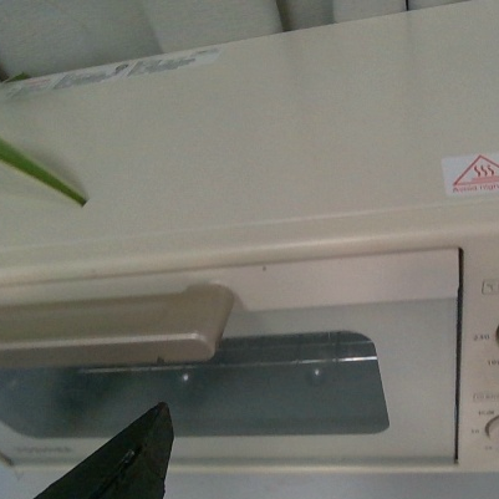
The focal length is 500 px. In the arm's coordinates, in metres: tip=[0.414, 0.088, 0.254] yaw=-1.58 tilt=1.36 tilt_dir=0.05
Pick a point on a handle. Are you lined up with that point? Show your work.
Handle: at (75, 326)
Going straight down, the gripper lands at: (369, 442)
Offset right in the image ≈ -0.099 m
Offset up in the image ≈ 0.059 m
Image right, in the arm's axes = (cos(yaw), sin(yaw)) = (cos(-1.58), sin(-1.58)) = (-0.009, -1.000)
Image up, in the arm's axes = (-sin(yaw), cos(yaw)) = (1.000, -0.009)
Move = offset right × image right + offset up × image up = -0.099 × (-0.009, -1.000) + 0.059 × (1.000, -0.009) = (0.060, 0.098) m
Target = tip + move = (0.414, 0.088) + (0.060, 0.098) = (0.474, 0.186) m
Distance to move = √(0.060² + 0.098²) = 0.115 m
Lined up (within 0.02 m)? 0.115 ≥ 0.02, so no
